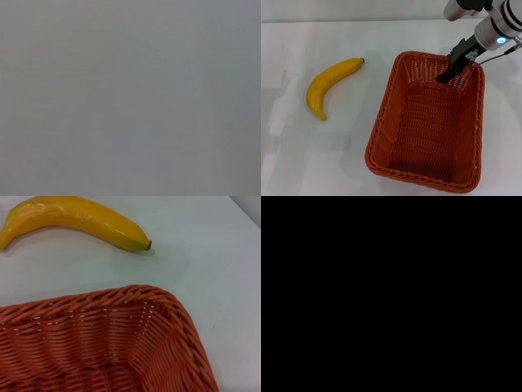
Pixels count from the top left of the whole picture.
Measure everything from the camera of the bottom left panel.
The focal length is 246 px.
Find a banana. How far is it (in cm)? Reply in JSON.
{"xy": [78, 218], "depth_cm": 29.9}
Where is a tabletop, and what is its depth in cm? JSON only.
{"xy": [196, 261], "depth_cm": 31.9}
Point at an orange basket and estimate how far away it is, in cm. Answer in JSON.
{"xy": [122, 351], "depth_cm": 22.6}
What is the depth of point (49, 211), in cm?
29.7
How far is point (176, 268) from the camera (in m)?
0.311
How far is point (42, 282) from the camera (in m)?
0.284
